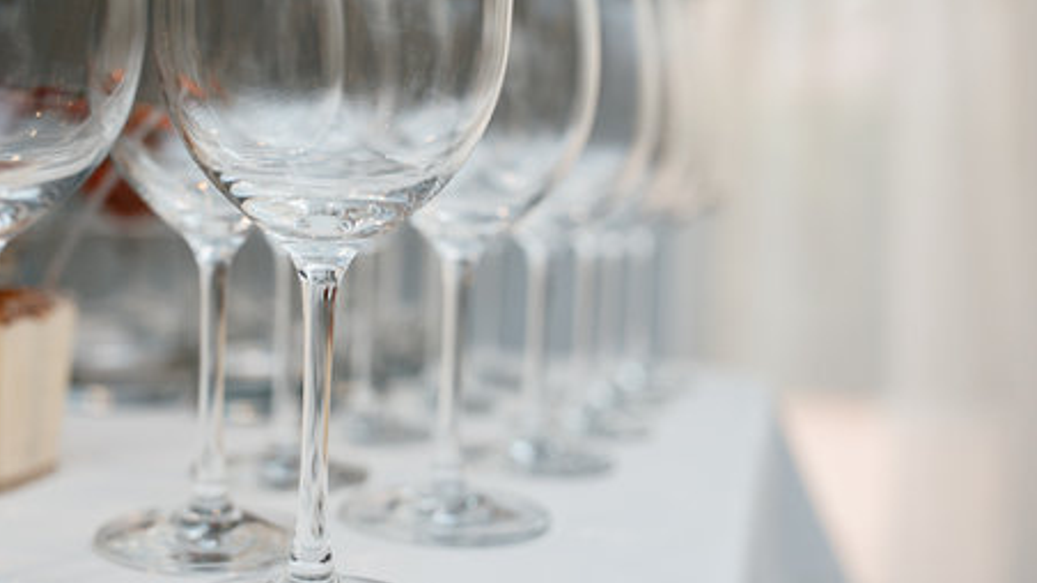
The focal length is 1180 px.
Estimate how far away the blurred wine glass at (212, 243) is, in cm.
46.9
